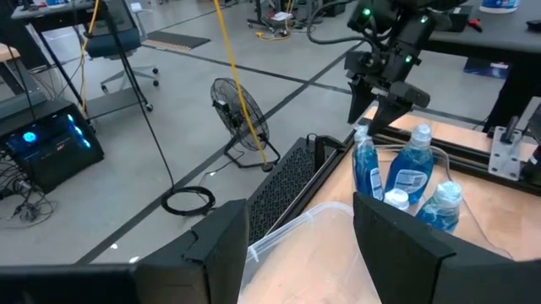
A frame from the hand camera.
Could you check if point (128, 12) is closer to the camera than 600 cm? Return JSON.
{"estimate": true}
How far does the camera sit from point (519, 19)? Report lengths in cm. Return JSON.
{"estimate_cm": 86.6}
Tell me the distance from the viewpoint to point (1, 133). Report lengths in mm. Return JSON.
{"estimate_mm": 1652}
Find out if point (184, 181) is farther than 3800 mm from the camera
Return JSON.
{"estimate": false}
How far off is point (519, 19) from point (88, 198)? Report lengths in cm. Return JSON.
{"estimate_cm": 237.6}
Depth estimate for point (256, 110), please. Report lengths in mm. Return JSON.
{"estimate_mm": 1626}
